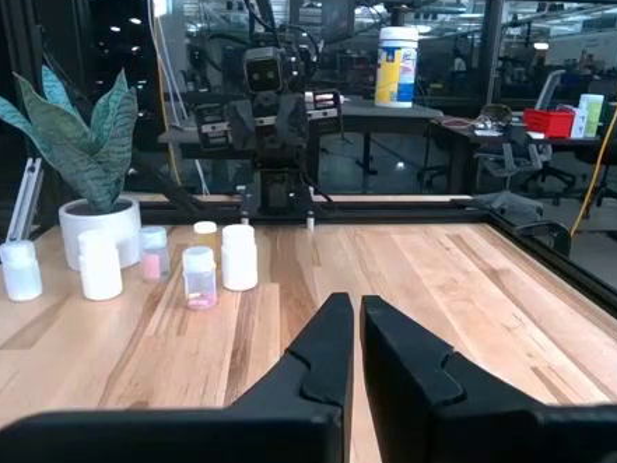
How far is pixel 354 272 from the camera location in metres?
0.584

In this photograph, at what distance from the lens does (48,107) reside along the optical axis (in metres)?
0.479

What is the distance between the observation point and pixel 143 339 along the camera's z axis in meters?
0.432

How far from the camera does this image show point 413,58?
4.061 ft

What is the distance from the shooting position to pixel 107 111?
544 mm

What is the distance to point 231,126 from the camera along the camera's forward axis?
57.4cm

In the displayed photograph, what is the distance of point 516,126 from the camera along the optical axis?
94.43 inches

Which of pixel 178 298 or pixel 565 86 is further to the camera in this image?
pixel 565 86

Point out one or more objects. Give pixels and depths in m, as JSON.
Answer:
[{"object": "bottles", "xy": [100, 267], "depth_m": 0.491}]

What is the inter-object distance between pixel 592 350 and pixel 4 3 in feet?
2.727

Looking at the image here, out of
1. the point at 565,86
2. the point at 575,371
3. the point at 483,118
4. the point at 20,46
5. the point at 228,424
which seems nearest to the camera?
the point at 228,424

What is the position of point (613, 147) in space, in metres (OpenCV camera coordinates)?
(1.701, -0.468, 2.460)

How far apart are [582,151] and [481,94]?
111.6 centimetres

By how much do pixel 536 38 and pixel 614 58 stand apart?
616mm

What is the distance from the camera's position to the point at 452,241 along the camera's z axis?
0.696 meters

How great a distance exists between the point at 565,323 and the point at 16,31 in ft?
2.602

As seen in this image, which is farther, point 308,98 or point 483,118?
point 483,118

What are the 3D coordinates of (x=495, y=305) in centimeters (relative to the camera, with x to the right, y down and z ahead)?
(21.1, 8.3, 50.2)
